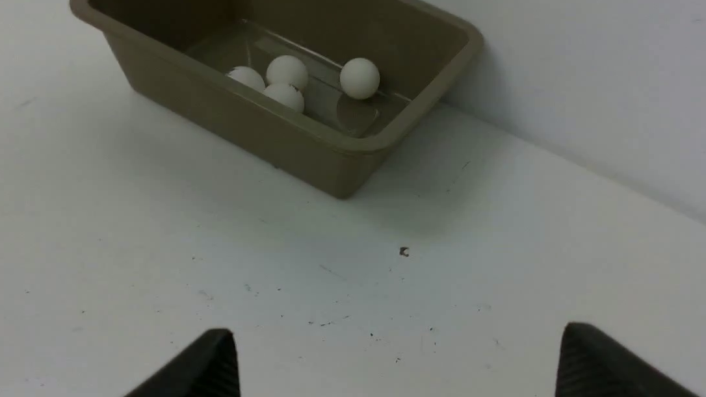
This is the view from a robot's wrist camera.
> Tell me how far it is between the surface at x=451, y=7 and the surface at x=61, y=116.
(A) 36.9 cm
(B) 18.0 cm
A
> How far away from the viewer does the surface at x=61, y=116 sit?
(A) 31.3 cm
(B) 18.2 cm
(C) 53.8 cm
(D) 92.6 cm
C
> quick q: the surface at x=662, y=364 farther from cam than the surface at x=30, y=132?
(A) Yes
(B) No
B
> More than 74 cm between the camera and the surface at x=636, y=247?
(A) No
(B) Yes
A
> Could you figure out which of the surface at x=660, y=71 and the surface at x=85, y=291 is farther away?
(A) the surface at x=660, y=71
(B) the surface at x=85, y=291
A
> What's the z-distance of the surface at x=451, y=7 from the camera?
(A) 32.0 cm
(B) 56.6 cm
B
